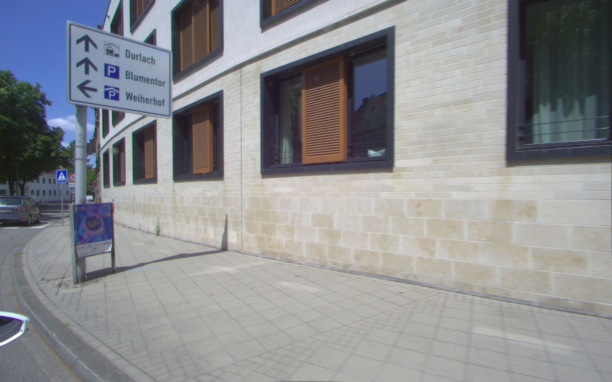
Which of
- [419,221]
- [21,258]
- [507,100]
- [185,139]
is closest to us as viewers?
[507,100]

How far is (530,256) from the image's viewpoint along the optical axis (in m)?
3.74

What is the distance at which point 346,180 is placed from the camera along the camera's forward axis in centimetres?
535

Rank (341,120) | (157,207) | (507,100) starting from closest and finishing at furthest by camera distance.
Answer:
1. (507,100)
2. (341,120)
3. (157,207)

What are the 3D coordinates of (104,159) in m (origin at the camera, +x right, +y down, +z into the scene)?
(-12.76, -2.26, 19.79)

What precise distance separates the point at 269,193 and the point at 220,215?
6.42ft

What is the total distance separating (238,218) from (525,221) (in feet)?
18.2

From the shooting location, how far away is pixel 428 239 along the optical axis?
4.48 metres

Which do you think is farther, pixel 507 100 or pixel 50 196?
pixel 50 196

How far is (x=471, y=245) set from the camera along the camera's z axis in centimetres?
415

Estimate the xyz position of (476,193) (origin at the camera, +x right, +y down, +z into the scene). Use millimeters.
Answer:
(2244, -41, 4140)

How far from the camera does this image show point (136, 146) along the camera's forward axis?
13.0 m

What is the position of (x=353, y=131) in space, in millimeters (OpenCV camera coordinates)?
(866, -1156, 5784)

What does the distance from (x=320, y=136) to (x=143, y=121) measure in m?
9.05

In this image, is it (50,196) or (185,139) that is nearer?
(185,139)

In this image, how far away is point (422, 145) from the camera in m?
4.53

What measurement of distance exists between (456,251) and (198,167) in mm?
7231

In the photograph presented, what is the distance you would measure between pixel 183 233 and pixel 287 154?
452 centimetres

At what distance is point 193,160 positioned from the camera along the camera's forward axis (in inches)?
403

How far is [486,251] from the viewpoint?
4.03 meters

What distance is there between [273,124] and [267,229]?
86.0 inches

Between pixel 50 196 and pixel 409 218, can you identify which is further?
pixel 50 196

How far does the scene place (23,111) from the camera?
121 feet
